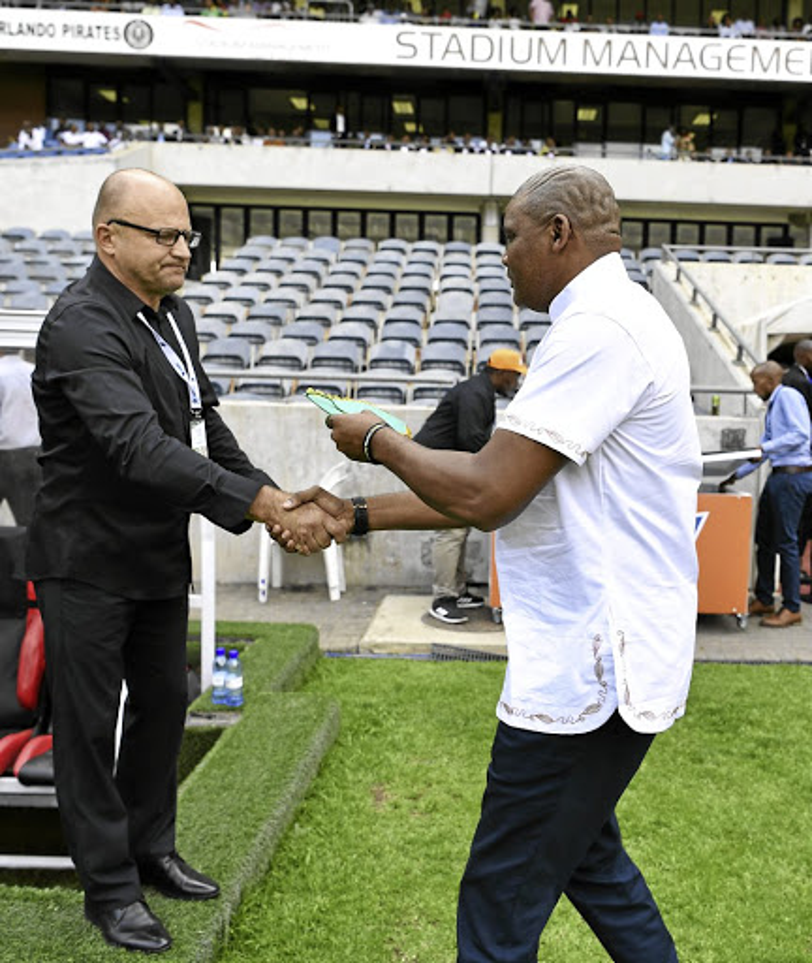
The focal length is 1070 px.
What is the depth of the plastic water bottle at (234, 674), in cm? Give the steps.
Edge pixels: (234, 648), (234, 708)
Real size ~ 28.5 cm
Size in pixels = 708 - 648 = 60 px
Depth = focal length * real size / size in pixels = 1070 * 28.5 / 60 = 508.2 cm
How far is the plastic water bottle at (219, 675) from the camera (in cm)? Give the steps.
Edge pixels: (219, 646), (218, 704)
Real size ~ 28.2 cm
Size in pixels = sqrt((219 - 218)**2 + (704 - 646)**2) = 58 px
Depth = focal length * real size / size in pixels = 1070 * 28.2 / 58 = 520.2 cm
